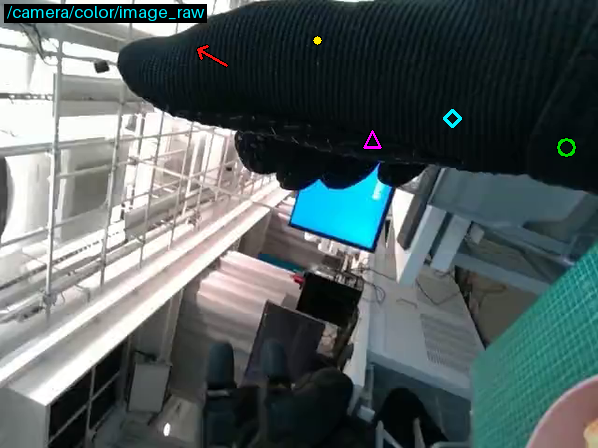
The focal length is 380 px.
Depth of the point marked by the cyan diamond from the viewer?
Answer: Its depth is about 0.058 m.
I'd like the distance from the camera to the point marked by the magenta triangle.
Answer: I'd estimate 0.065 m.
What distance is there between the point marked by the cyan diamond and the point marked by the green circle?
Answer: Straight line: 0.016 m.
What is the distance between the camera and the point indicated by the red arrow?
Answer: About 0.070 m.
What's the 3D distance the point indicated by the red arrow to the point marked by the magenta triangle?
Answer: Close to 0.037 m.
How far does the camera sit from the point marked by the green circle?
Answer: Looks like 0.052 m.
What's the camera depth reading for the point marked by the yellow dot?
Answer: Depth: 0.061 m.
